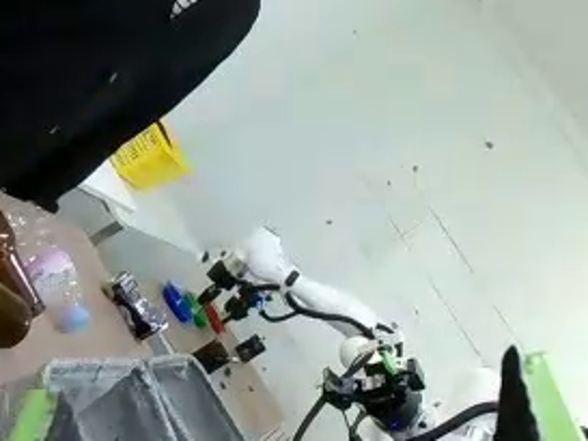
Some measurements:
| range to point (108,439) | 0.7 m |
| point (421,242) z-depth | 3.7 m |
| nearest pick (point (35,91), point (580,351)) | point (35,91) |
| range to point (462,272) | 3.7 m |
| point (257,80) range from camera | 3.7 m |
